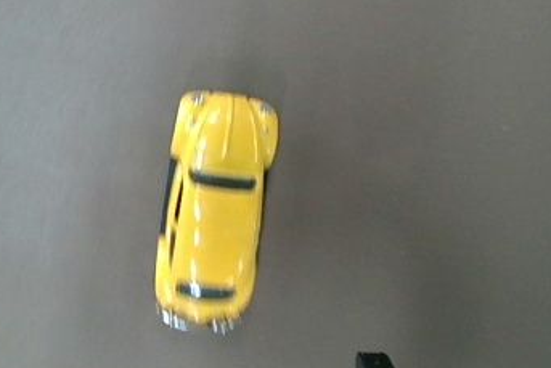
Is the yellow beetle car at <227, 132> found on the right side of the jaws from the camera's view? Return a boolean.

True

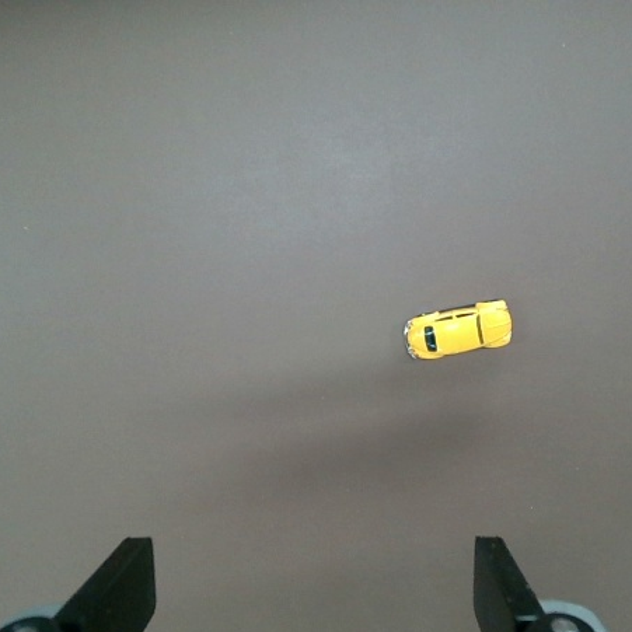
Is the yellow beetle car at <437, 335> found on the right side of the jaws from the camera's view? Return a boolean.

True

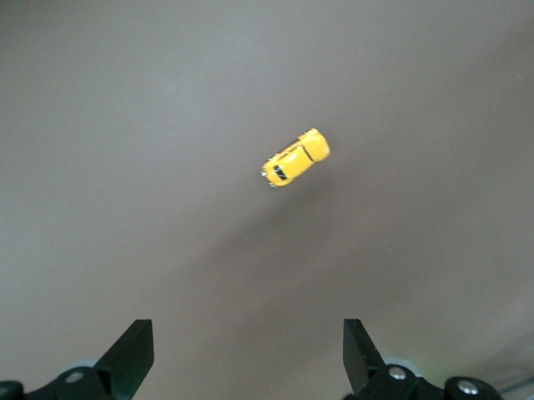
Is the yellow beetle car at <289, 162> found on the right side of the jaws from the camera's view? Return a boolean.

True

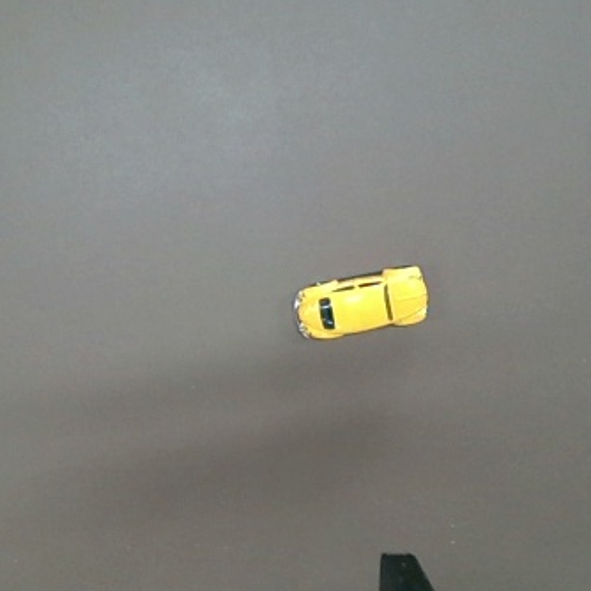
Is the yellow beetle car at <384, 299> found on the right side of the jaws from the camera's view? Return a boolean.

True

